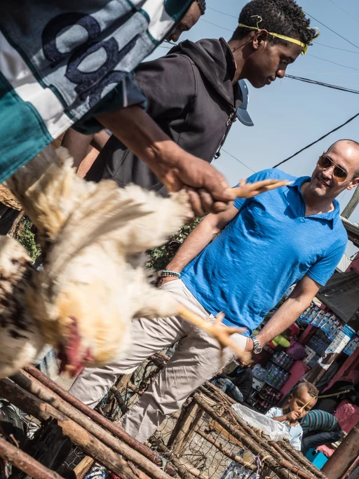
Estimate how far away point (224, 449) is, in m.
3.287
